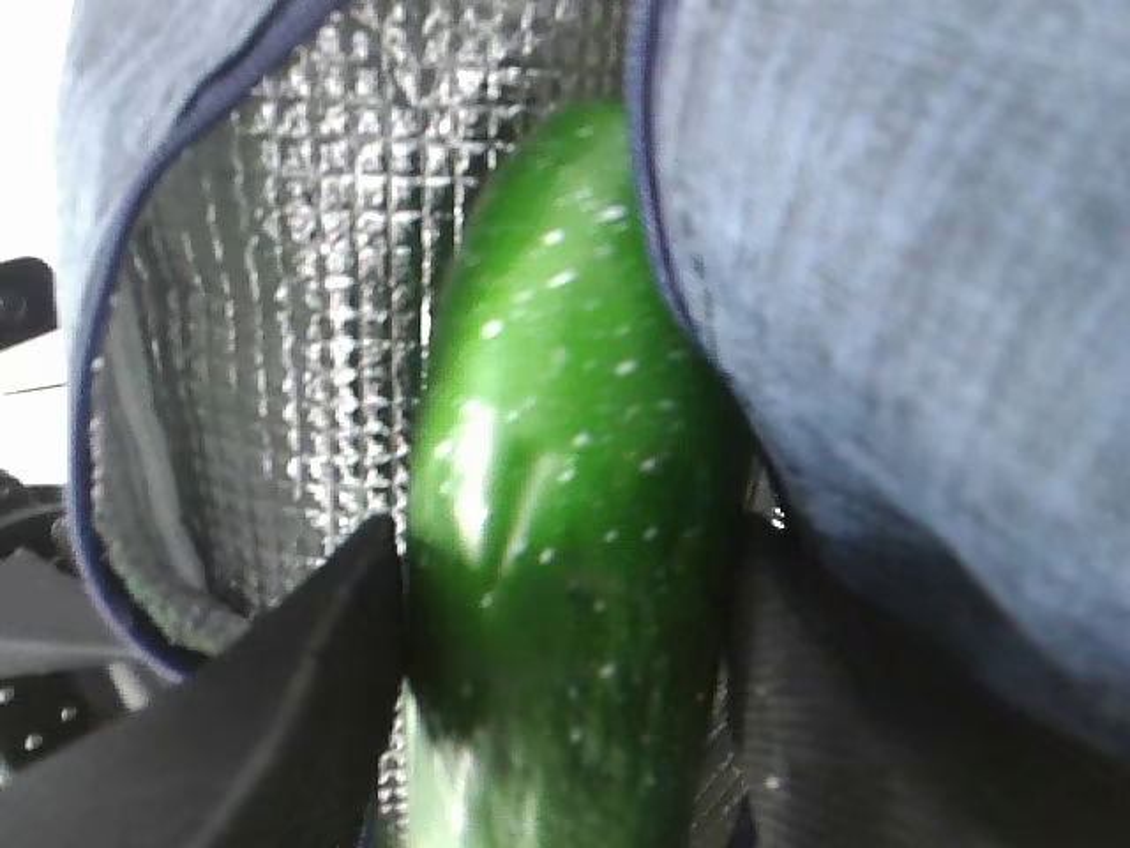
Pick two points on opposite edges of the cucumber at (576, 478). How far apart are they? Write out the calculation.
Real size: about 4.0 cm
Edges: (412, 467), (743, 490)
Apparent size = sqrt((743 - 412)^2 + (490 - 467)^2) = 332 px
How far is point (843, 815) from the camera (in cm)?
7.7
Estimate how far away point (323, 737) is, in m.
0.085
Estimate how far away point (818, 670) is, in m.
0.084
